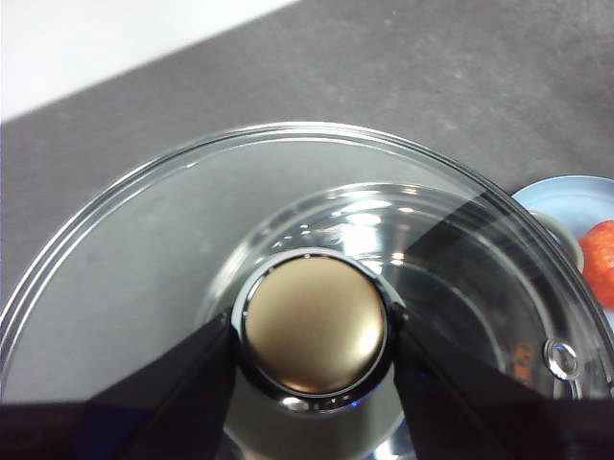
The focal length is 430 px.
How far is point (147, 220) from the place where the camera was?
16.3 centimetres

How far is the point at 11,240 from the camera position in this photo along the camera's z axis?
0.517 meters

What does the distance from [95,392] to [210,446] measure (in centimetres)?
8.6

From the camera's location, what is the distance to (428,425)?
0.097 meters

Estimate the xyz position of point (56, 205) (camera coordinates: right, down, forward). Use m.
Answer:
(-0.316, -0.031, 0.537)

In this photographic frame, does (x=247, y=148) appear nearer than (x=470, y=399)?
No

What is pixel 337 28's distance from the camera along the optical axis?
65.9 centimetres

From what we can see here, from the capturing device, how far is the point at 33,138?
0.603m

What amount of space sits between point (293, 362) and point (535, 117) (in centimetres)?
53.8

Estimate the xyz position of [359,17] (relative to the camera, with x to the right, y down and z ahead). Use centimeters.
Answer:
(6.9, -32.5, 66.8)

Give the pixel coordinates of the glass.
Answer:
(143, 250)

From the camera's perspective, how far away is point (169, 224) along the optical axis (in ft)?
0.548

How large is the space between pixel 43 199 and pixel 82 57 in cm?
20.7

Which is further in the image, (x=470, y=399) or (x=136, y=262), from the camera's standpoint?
(x=136, y=262)

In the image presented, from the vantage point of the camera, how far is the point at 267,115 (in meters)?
0.577

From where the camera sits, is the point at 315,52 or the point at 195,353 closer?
the point at 195,353

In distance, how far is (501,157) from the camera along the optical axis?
507 millimetres

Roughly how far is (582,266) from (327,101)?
0.357 m
